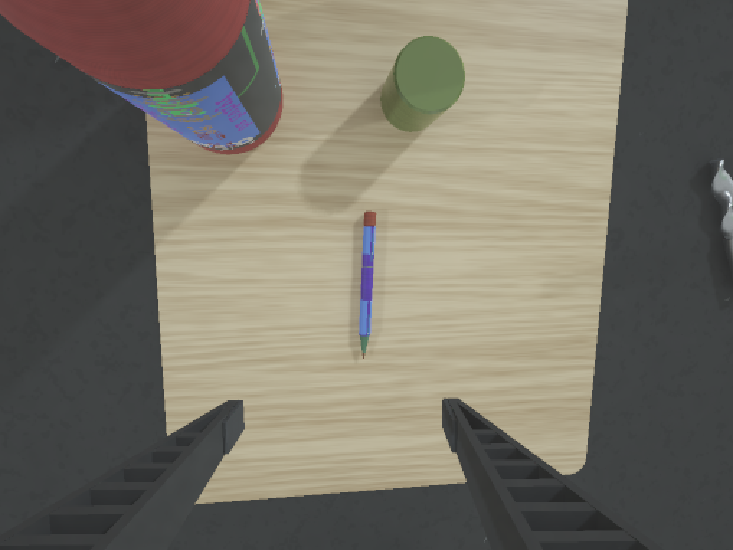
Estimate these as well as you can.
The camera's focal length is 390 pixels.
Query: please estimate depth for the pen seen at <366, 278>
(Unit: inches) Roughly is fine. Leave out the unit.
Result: 10
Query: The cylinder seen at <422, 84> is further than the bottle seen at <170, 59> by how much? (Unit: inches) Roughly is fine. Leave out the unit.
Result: 4
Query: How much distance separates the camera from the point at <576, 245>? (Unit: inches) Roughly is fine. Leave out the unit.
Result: 10
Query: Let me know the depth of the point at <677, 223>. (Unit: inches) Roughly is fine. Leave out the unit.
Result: 11
